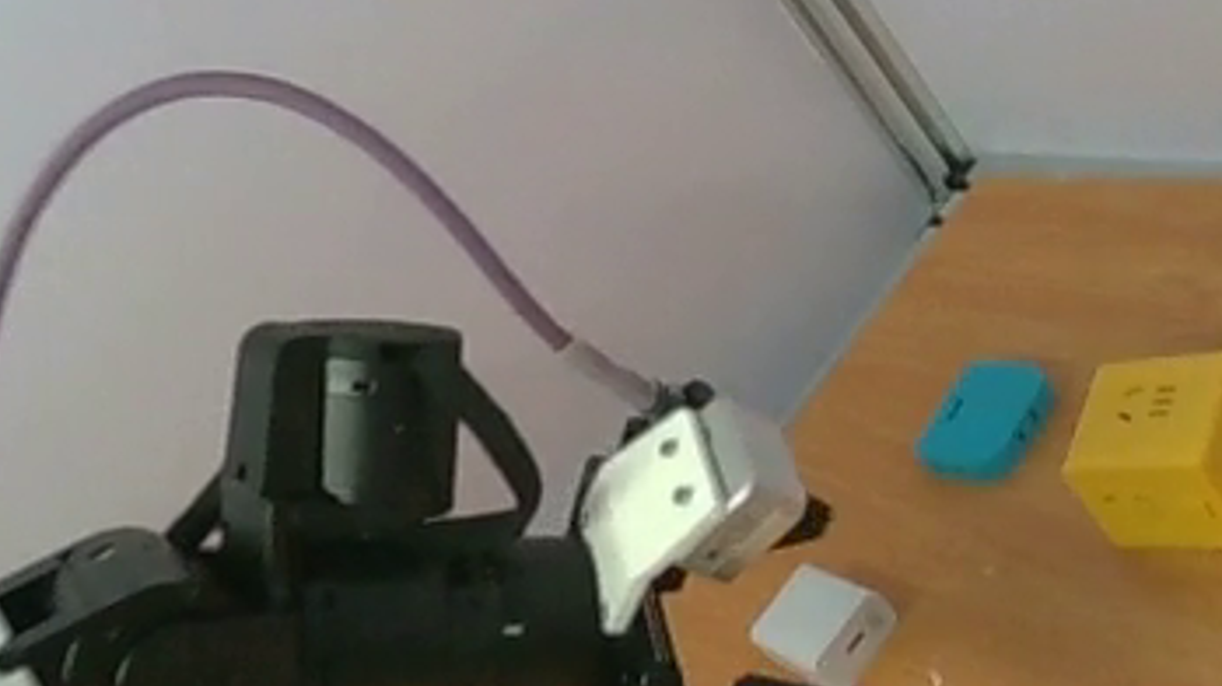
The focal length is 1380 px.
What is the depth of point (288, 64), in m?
0.716
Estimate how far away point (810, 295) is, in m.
0.892
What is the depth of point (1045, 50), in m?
0.749
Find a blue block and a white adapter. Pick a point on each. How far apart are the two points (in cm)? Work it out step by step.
Blue block: pixel (992, 414), depth ≈ 68.8 cm
White adapter: pixel (828, 624), depth ≈ 66.0 cm
Gap across the image ≈ 13.7 cm
Depth gap = 68.8 - 66.0 = 2.8 cm
Straight-line distance = √(gap across the image² + depth gap²) = √(13.7² + 2.8²) = 14.0 cm
